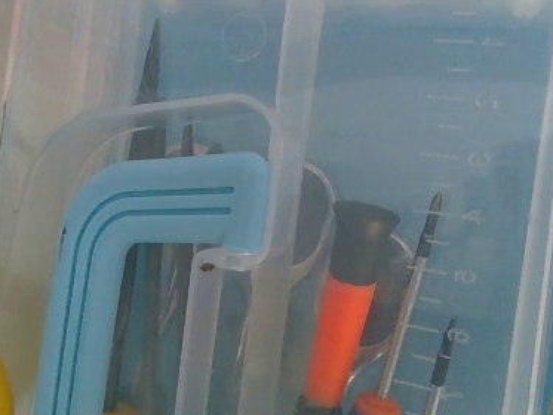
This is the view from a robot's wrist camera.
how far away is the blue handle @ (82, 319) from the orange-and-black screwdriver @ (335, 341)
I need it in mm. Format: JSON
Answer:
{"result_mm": 59}
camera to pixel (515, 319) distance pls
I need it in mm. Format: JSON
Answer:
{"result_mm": 125}
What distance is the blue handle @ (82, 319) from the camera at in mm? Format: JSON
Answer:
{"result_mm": 135}
